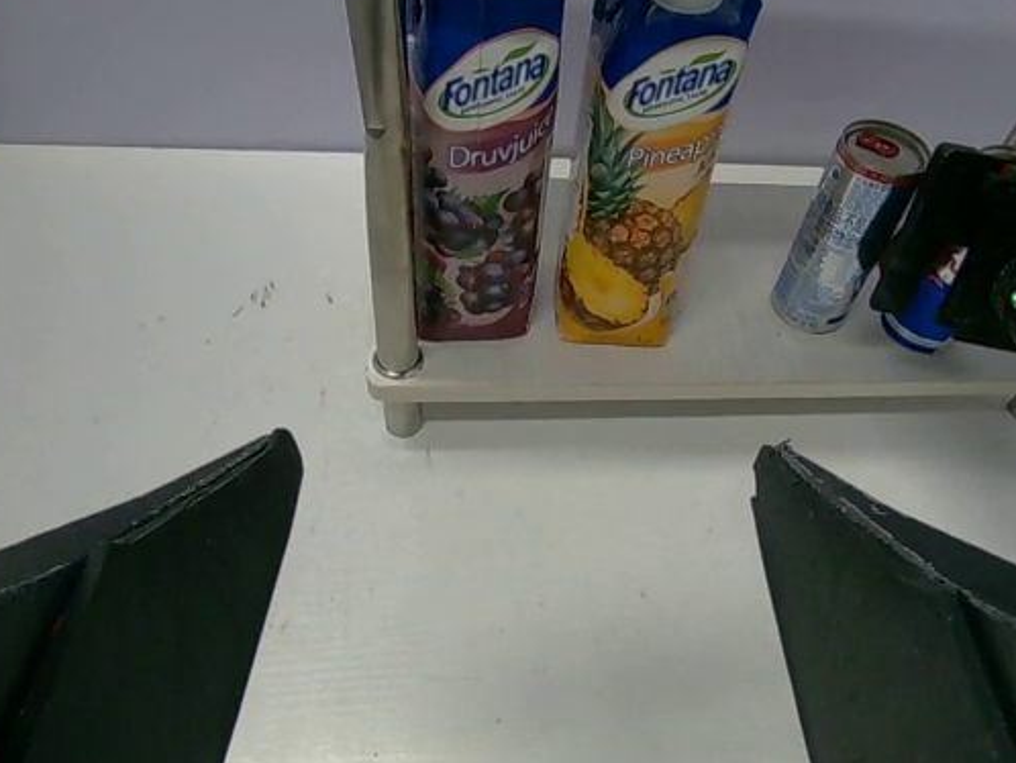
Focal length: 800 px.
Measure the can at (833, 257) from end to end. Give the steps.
Physical size ≈ 13.9 cm
Edge pixels: (800, 329), (895, 126)
Size in the image = √((895 − 800)² + (329 − 126)²) = 224 px
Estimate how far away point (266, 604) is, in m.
0.135
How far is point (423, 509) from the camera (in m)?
0.496
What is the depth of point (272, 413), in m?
0.529
